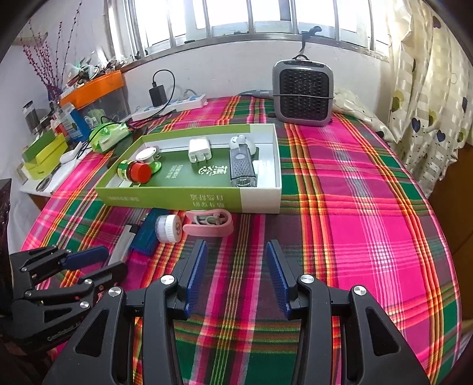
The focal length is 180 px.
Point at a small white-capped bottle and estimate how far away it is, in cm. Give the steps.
Position in the image: (168, 229)
Opposite edges: (168, 214), (170, 243)
Apparent size = sqrt((170 - 168)^2 + (243 - 214)^2) = 29 px
Physical size ≈ 2.6 cm
Depth = focal length * physical size / apparent size = 180 * 2.6 / 29 = 16.1 cm
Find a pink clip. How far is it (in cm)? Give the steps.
Position in the image: (209, 227)
Opposite edges: (208, 210), (208, 237)
Apparent size = 237 - 210 = 27 px
Physical size ≈ 2.5 cm
Depth = focal length * physical size / apparent size = 180 * 2.5 / 27 = 16.7 cm
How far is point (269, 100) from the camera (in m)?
0.470
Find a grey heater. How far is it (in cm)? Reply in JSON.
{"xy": [303, 93], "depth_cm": 27.4}
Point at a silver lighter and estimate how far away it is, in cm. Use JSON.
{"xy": [119, 247], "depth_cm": 15.9}
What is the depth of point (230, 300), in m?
0.127
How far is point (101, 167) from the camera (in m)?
0.312
